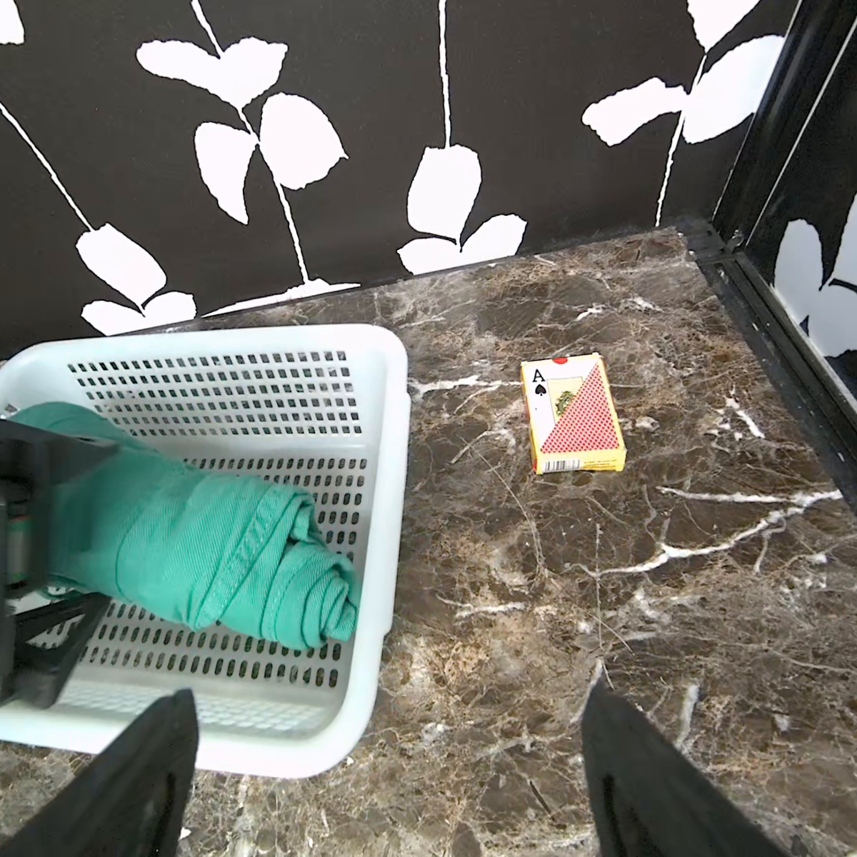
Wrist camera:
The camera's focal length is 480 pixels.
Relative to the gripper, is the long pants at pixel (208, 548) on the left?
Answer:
Yes
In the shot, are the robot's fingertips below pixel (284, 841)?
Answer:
No.
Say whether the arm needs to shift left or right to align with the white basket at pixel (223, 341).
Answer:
The answer is left.
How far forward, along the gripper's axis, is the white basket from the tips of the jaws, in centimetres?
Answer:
29.9 cm or so.
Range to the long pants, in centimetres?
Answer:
That's 26.0 cm.
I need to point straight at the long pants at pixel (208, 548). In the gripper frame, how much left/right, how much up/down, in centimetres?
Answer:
You'd move 9.6 cm to the left and 7.9 cm down.
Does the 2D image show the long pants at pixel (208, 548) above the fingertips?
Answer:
Yes.
